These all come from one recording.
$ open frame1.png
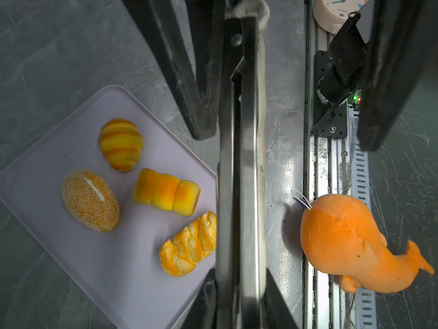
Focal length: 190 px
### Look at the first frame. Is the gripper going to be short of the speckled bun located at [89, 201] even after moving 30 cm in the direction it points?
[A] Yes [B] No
[B]

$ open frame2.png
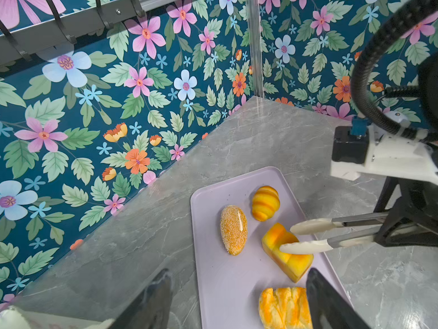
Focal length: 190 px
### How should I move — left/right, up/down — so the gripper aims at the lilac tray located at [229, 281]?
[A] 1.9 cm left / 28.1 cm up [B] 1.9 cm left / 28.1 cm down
[B]

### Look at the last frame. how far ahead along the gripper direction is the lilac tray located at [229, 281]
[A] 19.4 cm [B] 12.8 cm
[A]

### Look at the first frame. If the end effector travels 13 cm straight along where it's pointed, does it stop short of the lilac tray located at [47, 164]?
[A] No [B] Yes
[B]

